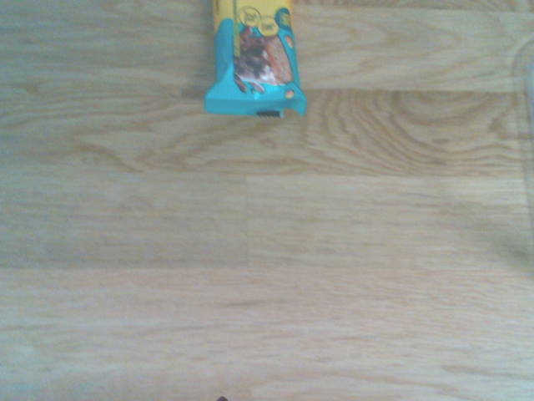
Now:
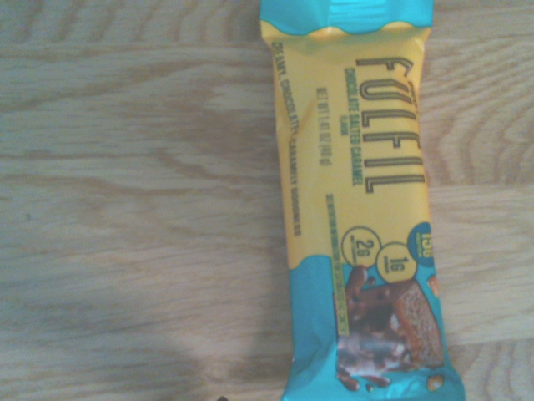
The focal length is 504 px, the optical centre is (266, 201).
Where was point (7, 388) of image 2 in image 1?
[60, 90]
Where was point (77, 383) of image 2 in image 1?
[97, 91]
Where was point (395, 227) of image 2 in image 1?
[269, 8]
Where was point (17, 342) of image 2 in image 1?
[67, 68]
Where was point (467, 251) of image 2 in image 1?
[317, 40]
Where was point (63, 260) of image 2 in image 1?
[93, 29]
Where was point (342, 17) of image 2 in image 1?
out of view
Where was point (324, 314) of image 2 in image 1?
[228, 49]
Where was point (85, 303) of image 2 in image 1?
[104, 52]
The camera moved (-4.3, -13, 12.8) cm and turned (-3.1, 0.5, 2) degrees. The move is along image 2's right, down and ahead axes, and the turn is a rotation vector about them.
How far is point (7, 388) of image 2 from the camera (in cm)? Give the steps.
In image 1: (60, 90)
Lens distortion: small
Without the rotation = (60, 90) rotated by (3.1, -0.5, -2) degrees = (48, 68)
Shift in y = 68 − 388 = -320 px
Pixels from centre = 68 − 201 = -133 px
Depth = (focal length × move down − pixels from centre × move ahead) ÷ shift = (504 × (-13) − (-133) × 12.8) ÷ (-320) = (-6552 − (-1702.4)) ÷ (-320) = -4849.6 ÷ (-320) = 15.2 cm
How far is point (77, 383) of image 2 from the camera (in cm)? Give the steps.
In image 1: (97, 91)
Lens distortion: small
Without the rotation = (97, 91) rotated by (3.1, -0.5, -2) degrees = (86, 68)
Shift in y = 68 − 383 = -315 px
Pixels from centre = 68 − 201 = -133 px
Depth = (focal length × move down − pixels from centre × move ahead) ÷ shift = (504 × (-13) − (-133) × 12.8) ÷ (-315) = (-6552 − (-1702.4)) ÷ (-315) = -4849.6 ÷ (-315) = 15.4 cm
